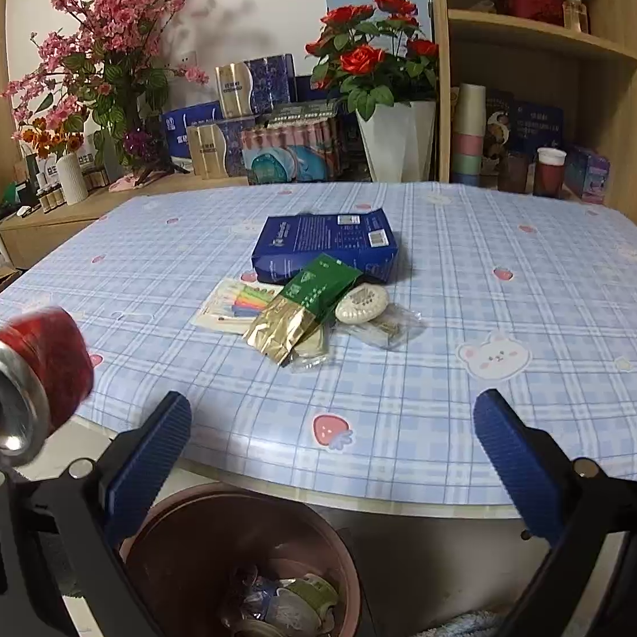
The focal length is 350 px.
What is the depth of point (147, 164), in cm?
105.4
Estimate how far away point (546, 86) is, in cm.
71.2
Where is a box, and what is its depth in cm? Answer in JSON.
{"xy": [360, 240], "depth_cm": 38.0}
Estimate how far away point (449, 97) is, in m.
0.55
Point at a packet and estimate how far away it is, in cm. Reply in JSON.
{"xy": [303, 305], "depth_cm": 30.6}
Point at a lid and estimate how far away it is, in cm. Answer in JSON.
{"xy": [555, 157], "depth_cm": 58.7}
